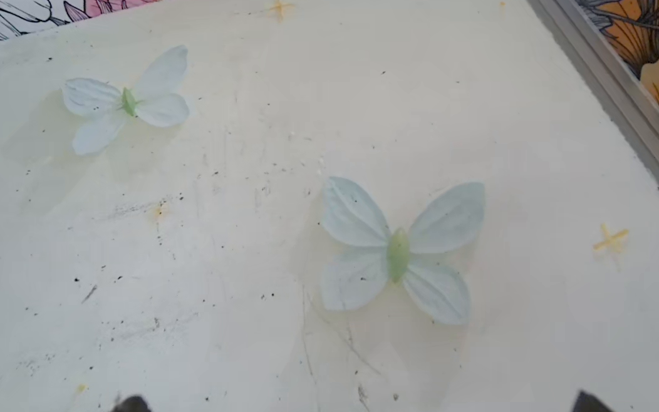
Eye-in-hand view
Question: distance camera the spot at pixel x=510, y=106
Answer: 284 millimeters.

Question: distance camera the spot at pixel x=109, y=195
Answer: 300 millimeters.

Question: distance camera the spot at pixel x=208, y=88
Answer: 331 millimeters.

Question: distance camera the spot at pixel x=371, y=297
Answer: 242 millimeters.

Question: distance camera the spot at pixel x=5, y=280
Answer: 283 millimeters.

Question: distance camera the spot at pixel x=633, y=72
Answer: 336 millimeters.

